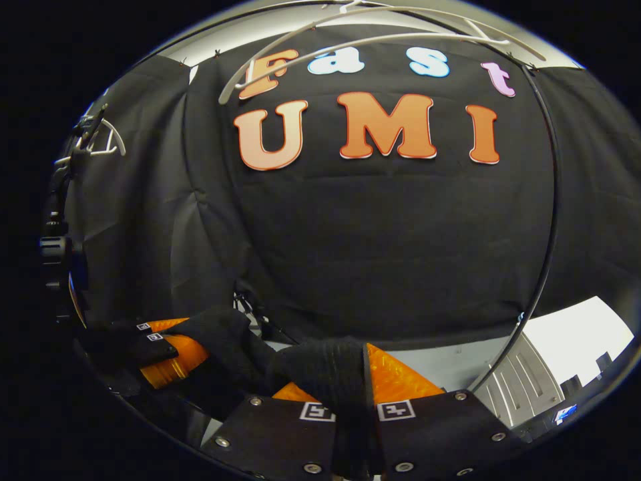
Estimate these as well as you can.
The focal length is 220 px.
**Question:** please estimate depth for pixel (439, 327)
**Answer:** About 91.4 centimeters

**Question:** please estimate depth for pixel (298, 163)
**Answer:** About 77.8 centimeters

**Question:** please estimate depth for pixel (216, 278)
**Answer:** About 89.6 centimeters

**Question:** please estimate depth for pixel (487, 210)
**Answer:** About 67.6 centimeters

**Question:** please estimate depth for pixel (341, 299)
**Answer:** About 94.2 centimeters

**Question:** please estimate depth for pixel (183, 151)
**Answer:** About 73.6 centimeters

